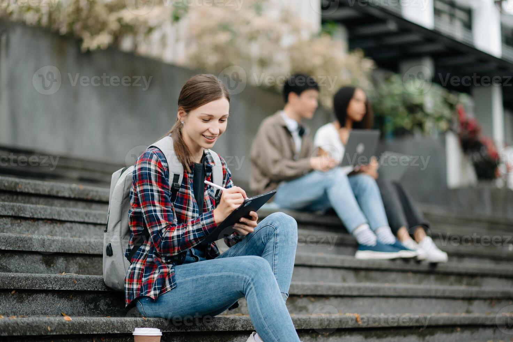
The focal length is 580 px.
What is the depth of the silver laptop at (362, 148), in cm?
427.3
